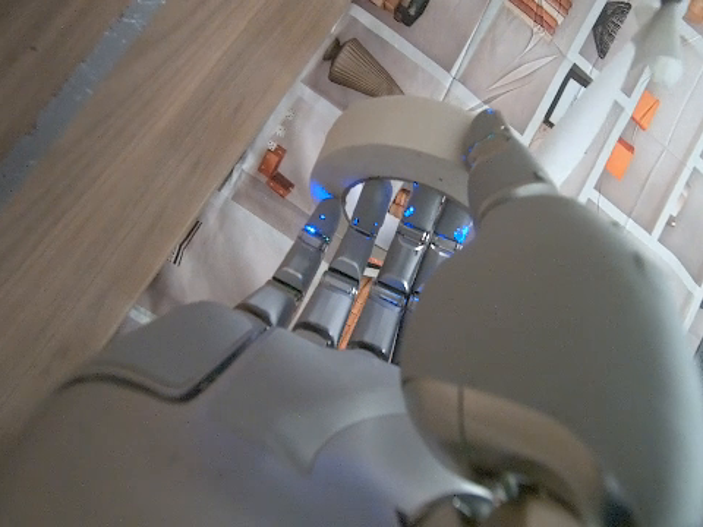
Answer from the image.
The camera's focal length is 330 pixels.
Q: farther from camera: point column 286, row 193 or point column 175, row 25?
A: point column 286, row 193
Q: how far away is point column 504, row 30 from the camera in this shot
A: about 53.9 cm
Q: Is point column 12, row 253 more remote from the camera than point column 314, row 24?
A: no
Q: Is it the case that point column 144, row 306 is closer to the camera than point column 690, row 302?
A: yes
